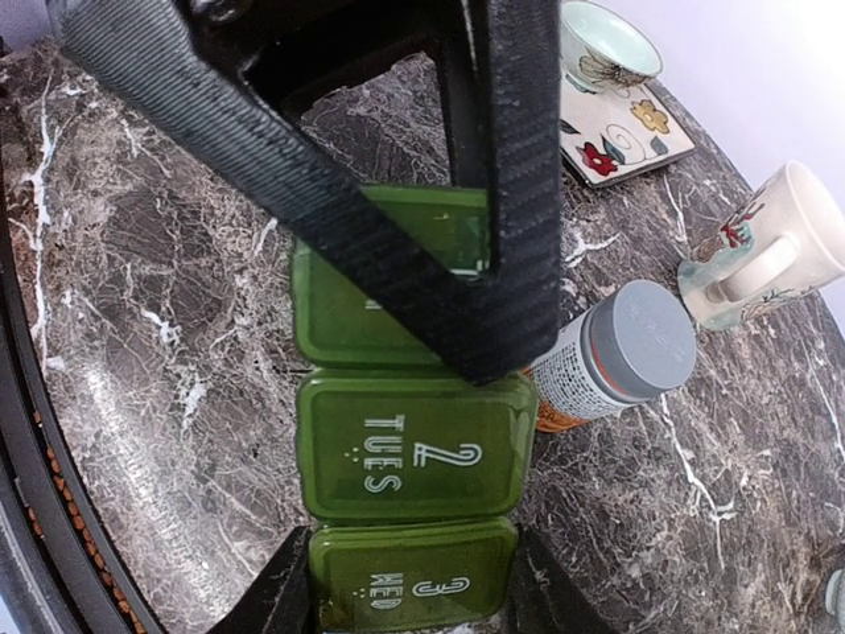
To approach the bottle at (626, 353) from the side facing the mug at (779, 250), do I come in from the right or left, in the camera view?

right

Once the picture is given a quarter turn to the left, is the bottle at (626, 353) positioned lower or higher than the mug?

lower

